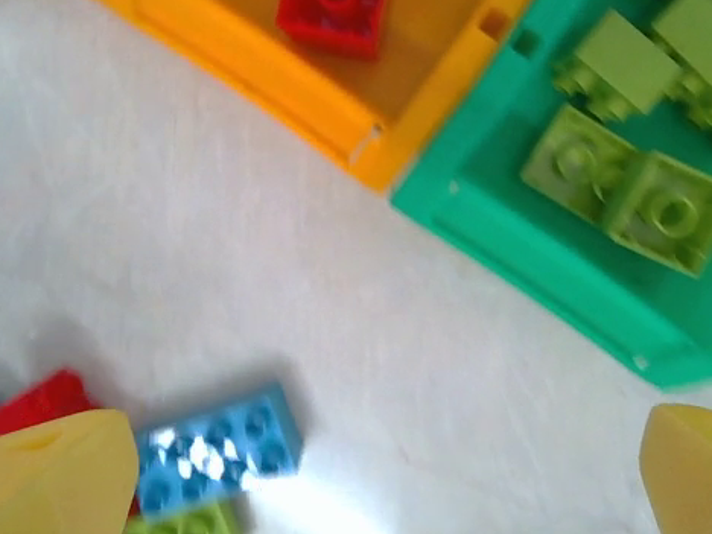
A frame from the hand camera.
[request] Scanning the photo from top to bottom, which of the small lime brick at column 668, row 212 or the blue brick at column 209, row 455 would you reach last?
[reply] The blue brick.
[request] If you push the blue brick at column 209, row 455 toward the centre of the photo, on which side of it are you, left or right?
[reply] Left.
[request] To swap the places of the small lime brick at column 668, row 212 and the blue brick at column 209, row 455, which way in the image must the small lime brick at column 668, row 212 move, left or right?
[reply] Left.
[request] The small lime brick at column 668, row 212 would end up on which side, right or left, if the picture were turned through 180°?
[reply] Left.
